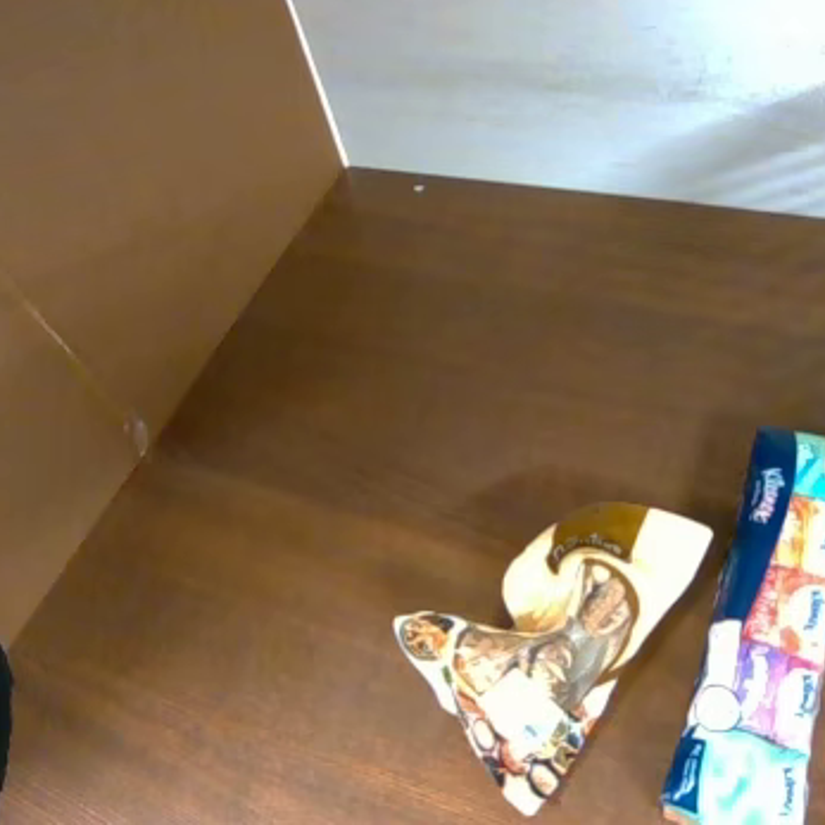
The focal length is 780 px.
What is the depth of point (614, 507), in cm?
53.1
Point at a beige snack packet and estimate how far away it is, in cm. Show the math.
Position in the image: (521, 681)
Opposite edges: (460, 719), (707, 546)
Apparent size = sqrt((707 - 460)^2 + (719 - 546)^2) = 302 px
Actual size: about 20.0 cm
Distance = focal length * actual size / apparent size = 780 * 20.0 / 302 = 51.7 cm
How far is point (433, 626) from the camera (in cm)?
51.2
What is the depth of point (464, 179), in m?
0.873
